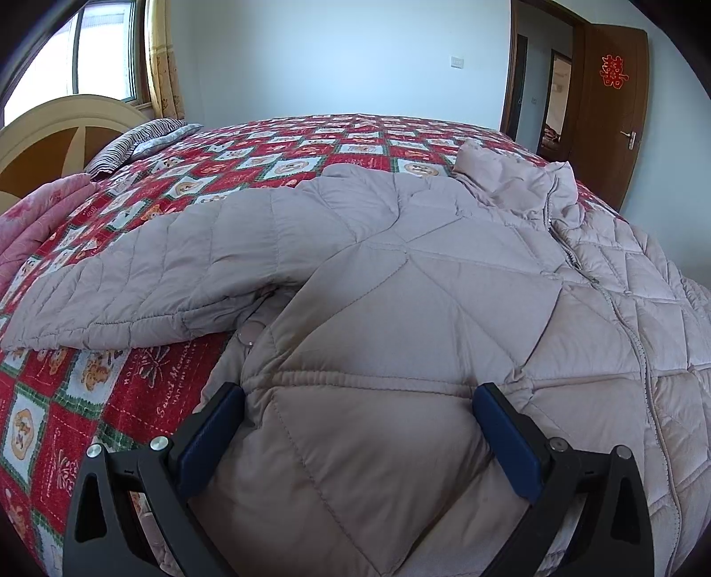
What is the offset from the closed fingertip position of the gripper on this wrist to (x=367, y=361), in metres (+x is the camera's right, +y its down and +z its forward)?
(0.003, -0.011, -0.023)

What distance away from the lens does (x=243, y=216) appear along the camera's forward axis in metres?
0.18

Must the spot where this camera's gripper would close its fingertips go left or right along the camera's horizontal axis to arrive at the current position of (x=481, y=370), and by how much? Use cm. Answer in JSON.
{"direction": "right", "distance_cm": 5.2}

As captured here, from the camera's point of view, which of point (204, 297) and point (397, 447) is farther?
point (204, 297)

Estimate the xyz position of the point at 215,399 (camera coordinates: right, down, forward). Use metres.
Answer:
(-0.055, 0.037, 0.088)

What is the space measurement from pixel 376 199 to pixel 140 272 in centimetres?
19.3

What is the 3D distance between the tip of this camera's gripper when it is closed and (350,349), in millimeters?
26

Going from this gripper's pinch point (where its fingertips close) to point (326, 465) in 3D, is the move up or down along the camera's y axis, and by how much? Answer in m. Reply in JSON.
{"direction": "down", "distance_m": 0.022}

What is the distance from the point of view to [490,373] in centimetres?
10.6

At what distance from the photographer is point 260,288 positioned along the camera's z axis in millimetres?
137

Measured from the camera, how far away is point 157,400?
11.2cm

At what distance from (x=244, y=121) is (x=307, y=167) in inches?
72.03

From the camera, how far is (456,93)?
1453 millimetres

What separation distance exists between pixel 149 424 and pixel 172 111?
6.243 ft

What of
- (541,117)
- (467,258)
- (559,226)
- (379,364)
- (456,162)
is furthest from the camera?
(541,117)

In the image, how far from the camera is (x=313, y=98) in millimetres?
1499

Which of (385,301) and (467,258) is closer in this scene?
(385,301)

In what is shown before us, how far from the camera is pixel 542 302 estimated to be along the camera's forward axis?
0.14m

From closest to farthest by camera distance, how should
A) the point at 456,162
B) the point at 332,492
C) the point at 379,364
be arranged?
the point at 332,492 → the point at 379,364 → the point at 456,162

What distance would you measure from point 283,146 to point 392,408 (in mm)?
593

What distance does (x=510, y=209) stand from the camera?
0.24m

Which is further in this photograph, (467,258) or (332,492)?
(467,258)

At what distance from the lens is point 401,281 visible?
137 millimetres

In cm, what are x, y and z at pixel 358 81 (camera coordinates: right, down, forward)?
(-0.9, -151.9, 142.2)

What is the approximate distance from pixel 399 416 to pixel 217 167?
1.791 feet

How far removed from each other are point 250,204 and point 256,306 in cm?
9.8

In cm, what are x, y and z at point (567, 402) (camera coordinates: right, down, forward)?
(9.0, 4.4, 8.7)
